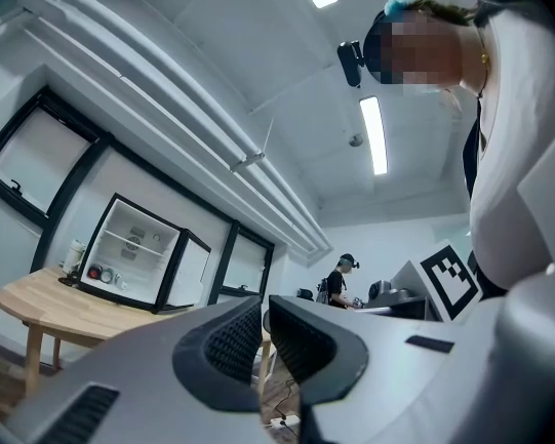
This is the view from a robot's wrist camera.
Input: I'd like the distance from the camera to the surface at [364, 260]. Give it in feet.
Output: That's 8.5 feet.
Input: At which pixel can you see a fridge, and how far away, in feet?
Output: [130, 254], 2.2 feet
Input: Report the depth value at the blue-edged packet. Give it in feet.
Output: The camera can't see the blue-edged packet from here.
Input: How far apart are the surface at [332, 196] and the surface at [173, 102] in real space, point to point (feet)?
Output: Around 11.0 feet, point to point.
